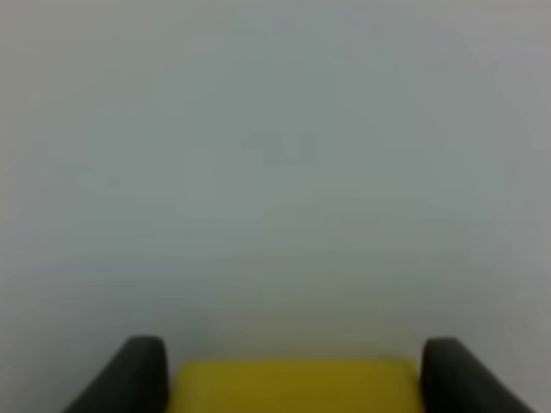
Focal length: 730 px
<question>What's the camera depth reading for the surface at <456, 402> in centimetres? Format: JSON</question>
<answer>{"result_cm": 9.9}</answer>
<question>Tell me if the surface at <436, 393> is nearer to the camera than 24 cm. Format: JSON</question>
<answer>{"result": true}</answer>
<question>Could you tell me how far apart the surface at <436, 393> and the surface at <94, 408> really are in centimetres? Format: JSON</question>
<answer>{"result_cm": 4.8}</answer>
